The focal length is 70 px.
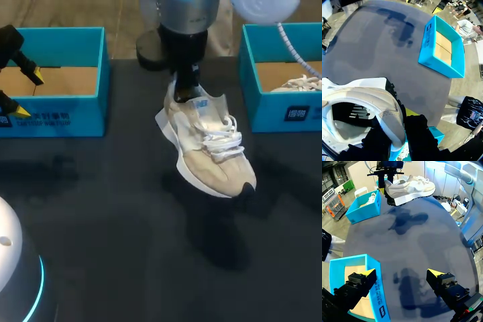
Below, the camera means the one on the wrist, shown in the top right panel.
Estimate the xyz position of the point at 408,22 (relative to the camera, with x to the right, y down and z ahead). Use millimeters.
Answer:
(49, -424, 384)

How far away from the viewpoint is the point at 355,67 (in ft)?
1.016

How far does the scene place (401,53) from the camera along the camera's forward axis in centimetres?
37.2

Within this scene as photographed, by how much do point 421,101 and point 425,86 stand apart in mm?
94

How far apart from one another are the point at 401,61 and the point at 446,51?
40.1 cm

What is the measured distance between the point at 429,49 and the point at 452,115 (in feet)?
2.791

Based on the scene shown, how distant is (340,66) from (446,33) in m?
0.794

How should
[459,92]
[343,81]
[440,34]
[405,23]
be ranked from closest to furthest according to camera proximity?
[343,81], [405,23], [440,34], [459,92]

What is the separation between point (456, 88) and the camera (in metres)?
1.572

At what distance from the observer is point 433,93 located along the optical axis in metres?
0.427

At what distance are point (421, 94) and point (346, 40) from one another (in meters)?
0.583

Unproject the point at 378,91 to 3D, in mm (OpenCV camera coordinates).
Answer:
(-31, 14, 88)

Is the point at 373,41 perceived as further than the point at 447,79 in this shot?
No

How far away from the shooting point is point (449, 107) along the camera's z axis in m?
0.897

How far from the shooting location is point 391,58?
0.358 meters

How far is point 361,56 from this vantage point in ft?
1.044

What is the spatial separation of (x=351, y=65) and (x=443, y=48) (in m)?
0.634

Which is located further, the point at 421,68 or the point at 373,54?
the point at 421,68

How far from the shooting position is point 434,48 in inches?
10.33

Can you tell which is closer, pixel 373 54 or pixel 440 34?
pixel 373 54

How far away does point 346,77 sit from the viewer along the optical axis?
0.971 ft

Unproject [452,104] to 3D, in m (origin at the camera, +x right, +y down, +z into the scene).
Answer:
(0.735, 0.344, 0.805)

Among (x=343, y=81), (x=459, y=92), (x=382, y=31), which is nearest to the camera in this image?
(x=343, y=81)
